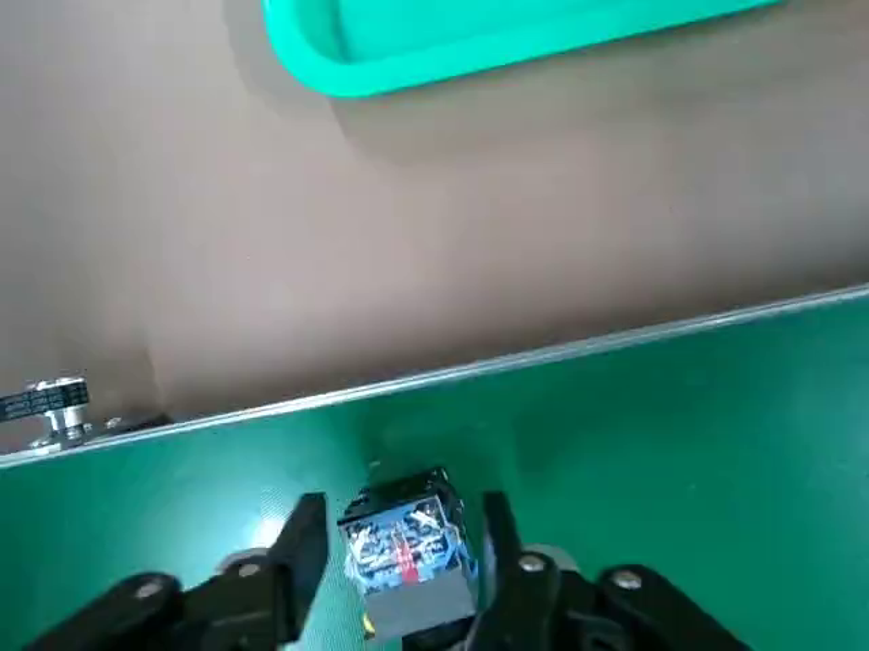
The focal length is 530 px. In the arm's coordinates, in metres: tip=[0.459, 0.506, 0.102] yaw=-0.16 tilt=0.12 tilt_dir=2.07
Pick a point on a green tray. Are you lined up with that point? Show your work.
Green tray: pixel (348, 48)
Where the gripper would land: (407, 510)
Offset right in the picture ≈ -0.039 m
Offset up in the picture ≈ 0.185 m
Picture right, in the arm's axes = (cos(yaw), sin(yaw)) = (cos(-0.16), sin(-0.16)) = (0.987, -0.159)
Picture up, in the arm's axes = (-sin(yaw), cos(yaw)) = (0.159, 0.987)
Move = offset right × picture right + offset up × picture up = -0.039 × (0.987, -0.159) + 0.185 × (0.159, 0.987) = (-0.009, 0.189) m
New position = tip + move = (0.459, 0.506) + (-0.009, 0.189) = (0.450, 0.695) m
Distance to move = √((-0.009)² + 0.189²) = 0.189 m
Lined up (within 0.02 m)? 0.189 ≥ 0.02, so no
